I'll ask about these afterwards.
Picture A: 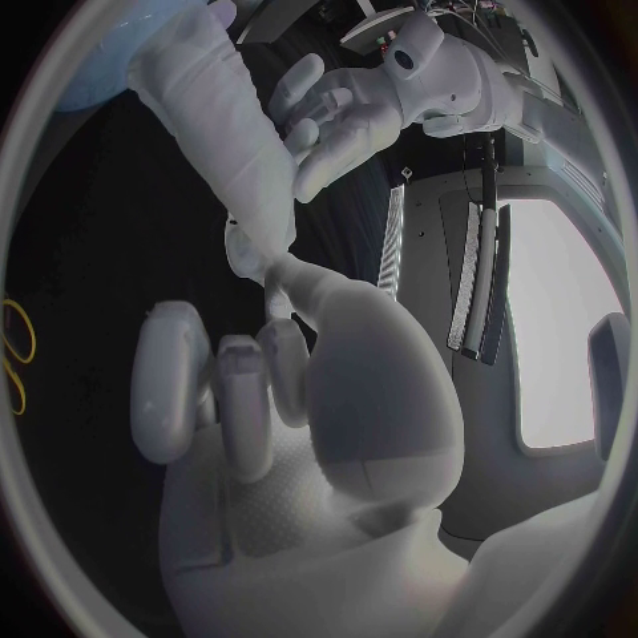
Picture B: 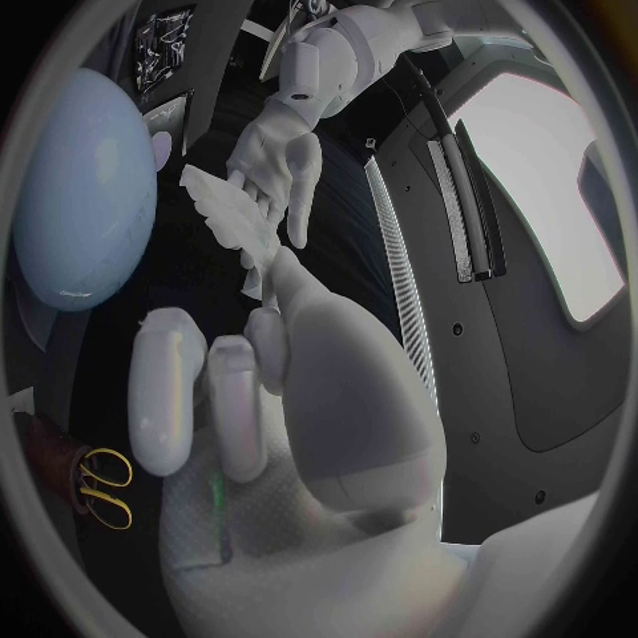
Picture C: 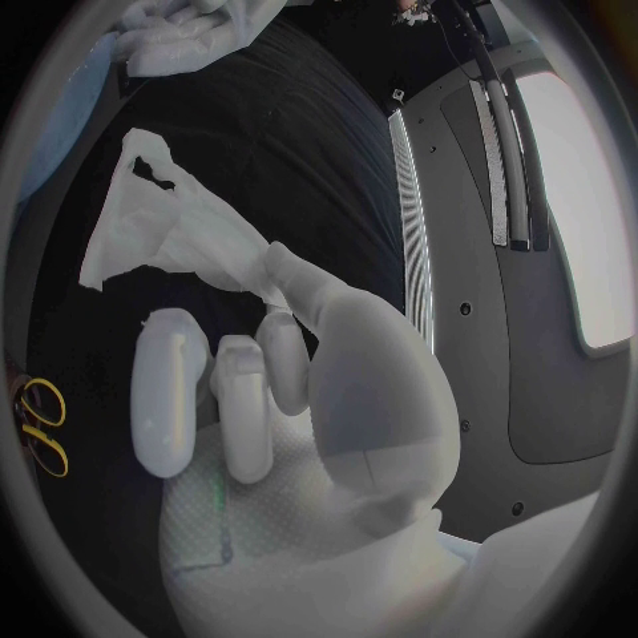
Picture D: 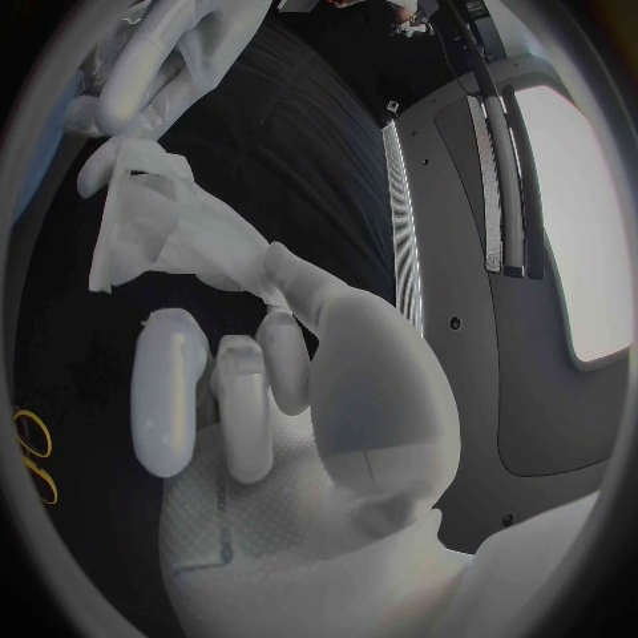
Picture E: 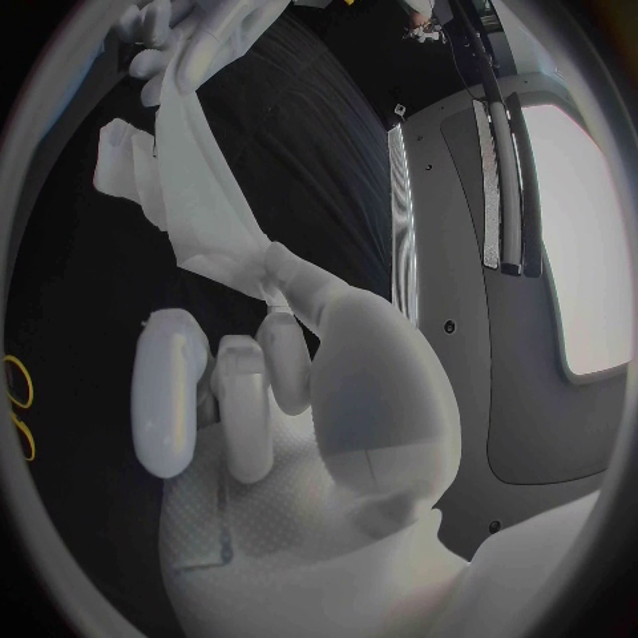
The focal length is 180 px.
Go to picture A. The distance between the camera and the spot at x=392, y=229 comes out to 2.0 m.
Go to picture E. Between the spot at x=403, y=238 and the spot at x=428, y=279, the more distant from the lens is the spot at x=403, y=238.
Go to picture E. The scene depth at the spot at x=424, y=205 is 1.4 m.
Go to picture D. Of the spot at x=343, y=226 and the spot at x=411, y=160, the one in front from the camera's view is the spot at x=343, y=226.
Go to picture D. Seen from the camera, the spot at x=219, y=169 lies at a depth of 0.5 m.
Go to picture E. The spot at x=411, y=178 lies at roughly 1.6 m from the camera.
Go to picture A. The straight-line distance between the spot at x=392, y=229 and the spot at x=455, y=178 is 1.3 m.
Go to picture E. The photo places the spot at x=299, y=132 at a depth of 0.8 m.
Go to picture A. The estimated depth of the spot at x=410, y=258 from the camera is 1.8 m.
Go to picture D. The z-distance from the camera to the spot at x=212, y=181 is 0.5 m.
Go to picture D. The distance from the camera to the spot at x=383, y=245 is 1.4 m.
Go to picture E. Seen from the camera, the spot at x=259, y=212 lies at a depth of 0.7 m.
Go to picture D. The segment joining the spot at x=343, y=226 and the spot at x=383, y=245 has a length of 0.5 m.
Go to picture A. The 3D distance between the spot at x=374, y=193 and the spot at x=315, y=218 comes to 1.2 m.
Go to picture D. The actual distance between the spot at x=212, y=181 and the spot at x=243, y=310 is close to 0.4 m.
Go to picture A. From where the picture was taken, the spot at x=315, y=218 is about 1.0 m away.
